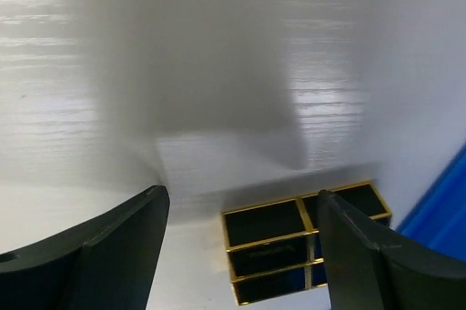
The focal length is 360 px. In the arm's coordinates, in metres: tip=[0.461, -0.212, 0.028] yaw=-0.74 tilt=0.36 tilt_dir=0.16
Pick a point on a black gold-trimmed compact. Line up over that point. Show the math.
Black gold-trimmed compact: at (271, 238)
Going straight down, the gripper lands at: (236, 184)
Gap right in the image ≈ 0.011 m
Gap up in the image ≈ -0.017 m
Image right, in the arm's axes = (cos(yaw), sin(yaw)) = (cos(-0.74), sin(-0.74)) = (0.738, -0.674)
Image up, in the arm's axes = (-sin(yaw), cos(yaw)) = (0.674, 0.738)
Move = gap right × image right + gap up × image up = 0.011 × (0.738, -0.674) + (-0.017) × (0.674, 0.738) = (-0.003, -0.020) m
Target = tip + move = (0.461, -0.212) + (-0.003, -0.020) = (0.458, -0.232) m
Length of the move = √((-0.003)² + (-0.020)²) = 0.02022 m
Lined up before the move (within 0.02 m)? 0.02022 ≥ 0.02, so no
